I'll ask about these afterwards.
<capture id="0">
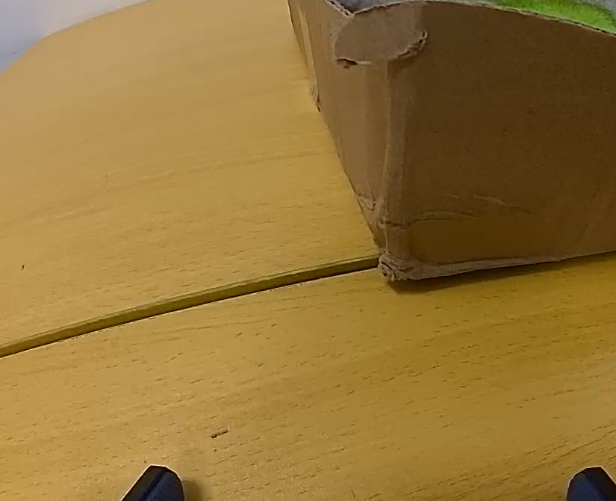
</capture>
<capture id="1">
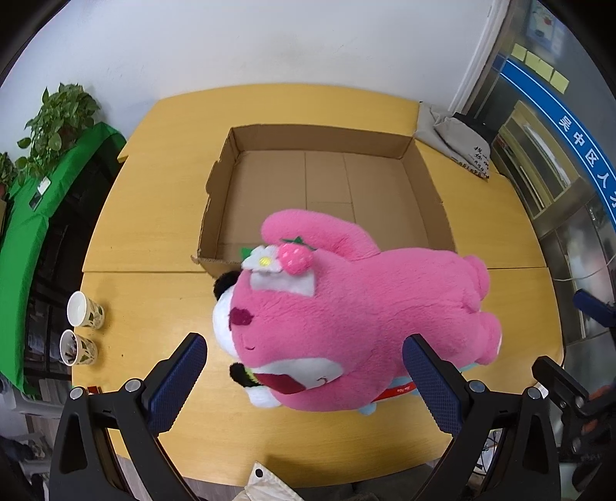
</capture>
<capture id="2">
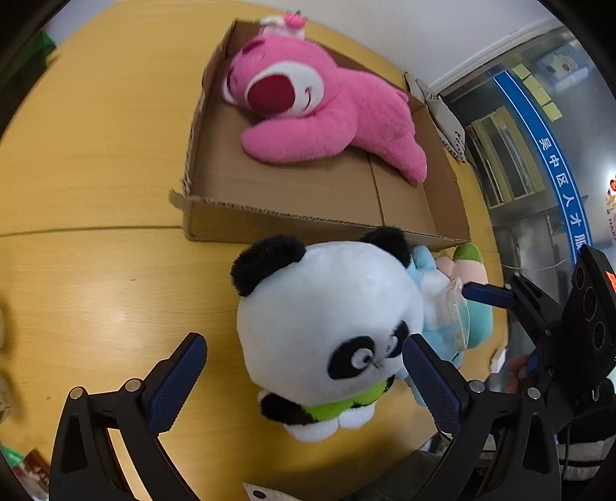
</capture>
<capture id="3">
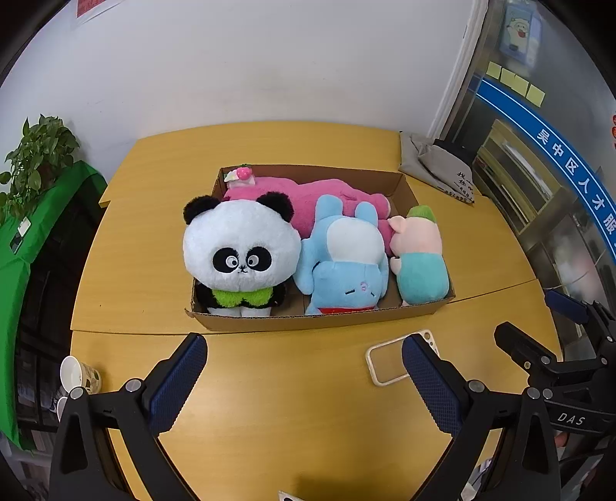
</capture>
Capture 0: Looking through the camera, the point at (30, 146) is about 258 millimetres away.
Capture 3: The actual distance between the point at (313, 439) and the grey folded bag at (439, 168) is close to 862 millimetres.
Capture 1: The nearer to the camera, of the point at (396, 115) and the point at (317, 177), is the point at (317, 177).
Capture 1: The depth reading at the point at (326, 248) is 261 millimetres.
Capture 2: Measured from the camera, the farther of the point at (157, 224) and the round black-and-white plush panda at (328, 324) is the point at (157, 224).
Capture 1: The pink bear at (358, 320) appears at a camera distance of 184 millimetres.
